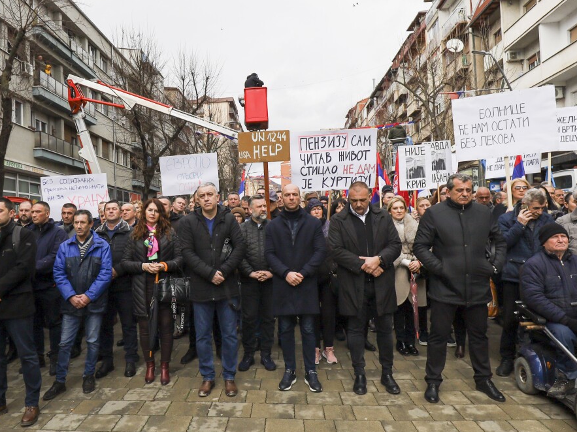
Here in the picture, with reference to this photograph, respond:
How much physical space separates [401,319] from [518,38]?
2571 cm

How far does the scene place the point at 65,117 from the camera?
29.0 metres

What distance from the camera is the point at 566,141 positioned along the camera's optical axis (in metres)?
10.6

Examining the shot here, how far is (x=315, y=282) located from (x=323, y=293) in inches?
31.0

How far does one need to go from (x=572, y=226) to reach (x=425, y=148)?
17.8ft

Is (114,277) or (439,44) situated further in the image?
(439,44)

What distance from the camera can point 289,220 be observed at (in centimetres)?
499

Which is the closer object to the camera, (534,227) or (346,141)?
(534,227)

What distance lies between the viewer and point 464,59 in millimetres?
32476

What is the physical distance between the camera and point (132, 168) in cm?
4035

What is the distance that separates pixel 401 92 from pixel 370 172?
142ft

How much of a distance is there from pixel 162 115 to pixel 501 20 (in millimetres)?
20636

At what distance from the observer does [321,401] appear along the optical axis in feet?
14.5

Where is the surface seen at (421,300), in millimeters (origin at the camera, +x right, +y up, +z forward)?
(1718, -1113, 6235)

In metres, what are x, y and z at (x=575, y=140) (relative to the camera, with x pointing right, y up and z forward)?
(6.05, 1.59, 10.61)

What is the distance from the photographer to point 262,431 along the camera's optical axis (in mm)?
3748

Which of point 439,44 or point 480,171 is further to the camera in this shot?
point 439,44

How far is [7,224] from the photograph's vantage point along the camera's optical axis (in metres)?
4.14

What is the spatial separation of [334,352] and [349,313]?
5.26 ft

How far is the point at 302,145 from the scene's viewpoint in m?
7.47

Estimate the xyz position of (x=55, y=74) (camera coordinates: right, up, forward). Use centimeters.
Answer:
(-1507, 912, 2877)

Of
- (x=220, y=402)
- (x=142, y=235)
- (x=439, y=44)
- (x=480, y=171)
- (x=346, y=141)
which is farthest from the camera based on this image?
(x=439, y=44)

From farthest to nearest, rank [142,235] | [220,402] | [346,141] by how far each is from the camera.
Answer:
[346,141]
[142,235]
[220,402]
